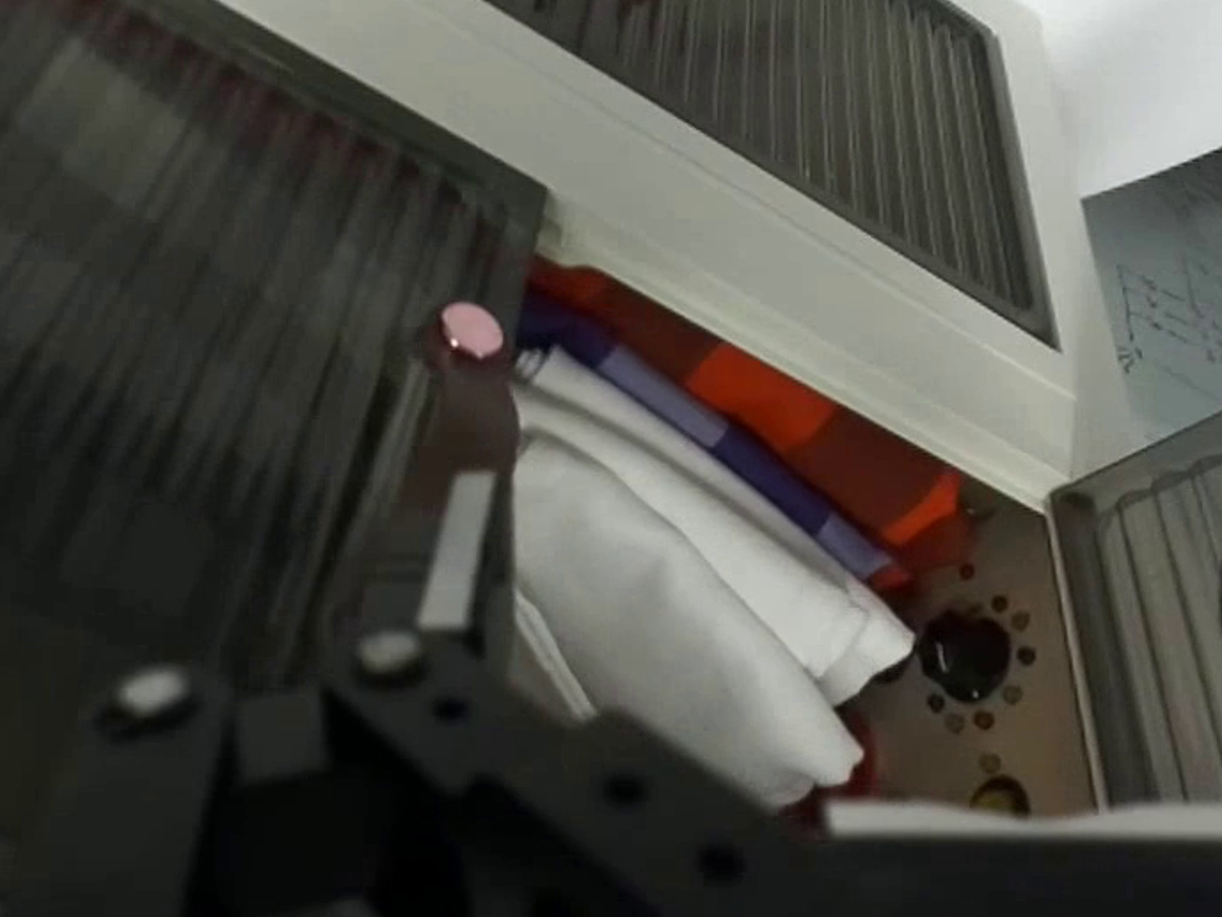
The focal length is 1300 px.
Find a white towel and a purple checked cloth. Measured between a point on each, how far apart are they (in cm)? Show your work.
White towel: at (677, 661), depth ≈ 37.5 cm
Purple checked cloth: at (551, 327), depth ≈ 38.9 cm
Gap in the image plane ≈ 10.4 cm
Depth gap = 38.9 - 37.5 = 1.4 cm
Straight-line distance = sqrt(gap in the image plane^2 + depth gap^2) = sqrt(10.4^2 + 1.4^2) = 10.5 cm
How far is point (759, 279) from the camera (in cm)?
36.5
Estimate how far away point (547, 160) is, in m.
0.347
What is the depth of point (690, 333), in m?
0.388
